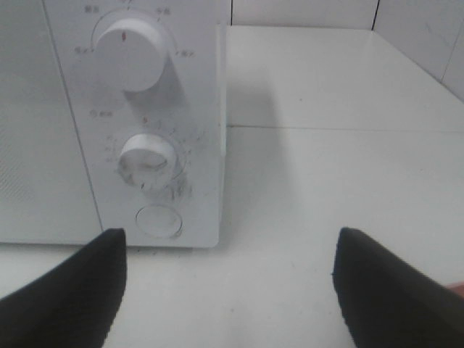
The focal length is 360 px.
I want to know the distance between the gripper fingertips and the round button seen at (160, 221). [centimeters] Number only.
17.4
